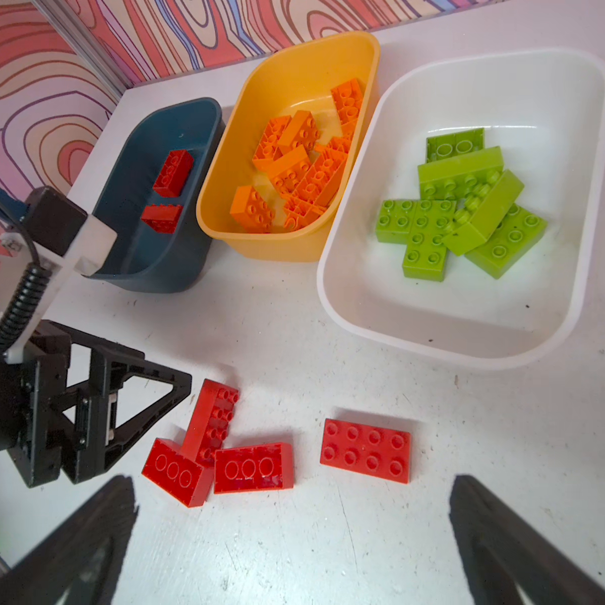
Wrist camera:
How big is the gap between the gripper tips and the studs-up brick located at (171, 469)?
251 millimetres.
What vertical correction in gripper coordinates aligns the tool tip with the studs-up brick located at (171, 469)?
Down: 176 millimetres.
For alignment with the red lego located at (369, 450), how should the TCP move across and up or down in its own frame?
Right: 61 millimetres / down: 114 millimetres.
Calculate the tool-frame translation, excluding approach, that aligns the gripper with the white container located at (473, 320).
Right: 148 millimetres / down: 45 millimetres.
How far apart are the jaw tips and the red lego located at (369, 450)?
171 millimetres.
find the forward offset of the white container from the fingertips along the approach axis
167 millimetres.
